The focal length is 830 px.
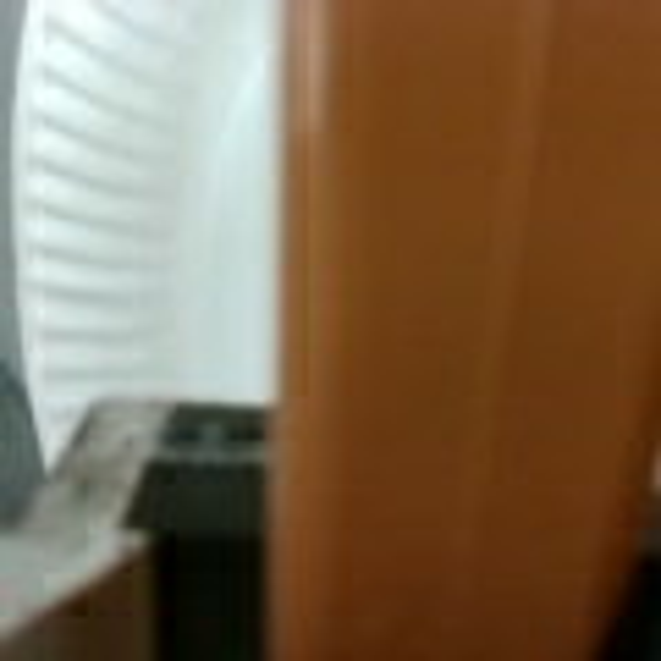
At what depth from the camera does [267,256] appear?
6.20 inches

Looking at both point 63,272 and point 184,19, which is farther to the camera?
point 63,272

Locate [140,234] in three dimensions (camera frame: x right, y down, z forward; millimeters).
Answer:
(-43, -24, 166)

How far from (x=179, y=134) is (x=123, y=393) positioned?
56 millimetres

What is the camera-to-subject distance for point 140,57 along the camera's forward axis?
15.1 cm

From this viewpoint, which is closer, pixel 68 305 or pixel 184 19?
pixel 184 19

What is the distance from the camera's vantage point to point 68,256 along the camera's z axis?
172 millimetres

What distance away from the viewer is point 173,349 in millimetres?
172

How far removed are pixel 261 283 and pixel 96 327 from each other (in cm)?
4.0

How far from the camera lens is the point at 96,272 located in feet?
0.561

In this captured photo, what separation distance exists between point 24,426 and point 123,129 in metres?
0.110

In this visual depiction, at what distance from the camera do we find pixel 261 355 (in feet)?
0.534

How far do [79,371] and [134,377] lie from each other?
0.013 metres

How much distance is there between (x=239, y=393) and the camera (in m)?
0.168

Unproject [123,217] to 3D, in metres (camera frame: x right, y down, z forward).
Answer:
(-0.046, -0.028, 0.166)

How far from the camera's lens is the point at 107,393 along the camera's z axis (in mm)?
177

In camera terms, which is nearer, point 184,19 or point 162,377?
point 184,19

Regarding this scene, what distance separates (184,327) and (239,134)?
0.041 metres

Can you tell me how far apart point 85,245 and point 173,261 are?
0.062 feet

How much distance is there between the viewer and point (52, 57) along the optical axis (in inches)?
6.20

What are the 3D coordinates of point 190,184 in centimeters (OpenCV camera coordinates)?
(-3.2, -3.3, 16.0)
